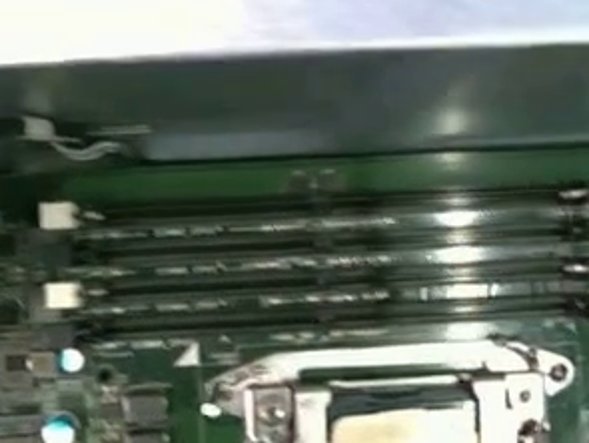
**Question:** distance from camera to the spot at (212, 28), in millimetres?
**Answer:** Approx. 69 millimetres.

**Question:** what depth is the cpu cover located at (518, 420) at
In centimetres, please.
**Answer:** Approx. 22.3 centimetres.

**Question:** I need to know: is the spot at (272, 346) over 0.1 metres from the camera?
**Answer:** Yes.

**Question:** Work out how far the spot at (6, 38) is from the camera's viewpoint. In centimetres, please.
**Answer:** Approx. 6.7 centimetres.

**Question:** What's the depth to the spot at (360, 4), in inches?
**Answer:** Approx. 2.8 inches.

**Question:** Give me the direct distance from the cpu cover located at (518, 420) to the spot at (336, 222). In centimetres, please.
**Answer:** Approx. 7.3 centimetres.

